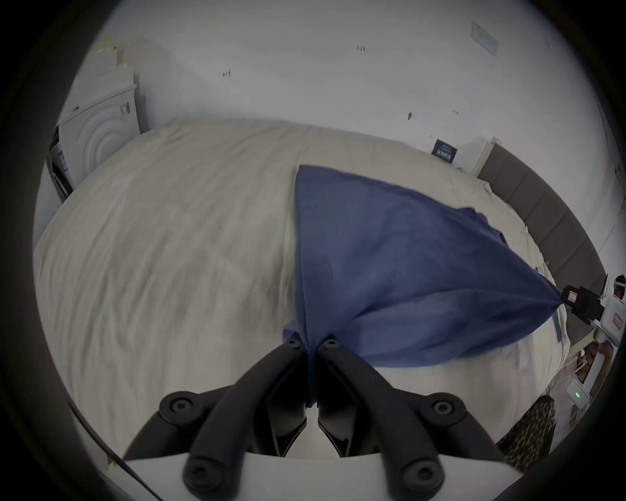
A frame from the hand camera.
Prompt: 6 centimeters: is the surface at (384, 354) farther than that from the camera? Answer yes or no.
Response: Yes

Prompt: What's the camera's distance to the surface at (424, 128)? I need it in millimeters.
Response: It's 765 millimeters away.

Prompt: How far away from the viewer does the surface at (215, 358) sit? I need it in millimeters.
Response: Roughly 144 millimeters.

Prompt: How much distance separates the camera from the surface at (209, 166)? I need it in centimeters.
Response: 35.2 centimeters from the camera.

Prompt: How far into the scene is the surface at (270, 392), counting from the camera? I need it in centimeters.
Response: 5.4 centimeters.

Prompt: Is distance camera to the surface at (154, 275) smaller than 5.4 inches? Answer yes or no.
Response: No

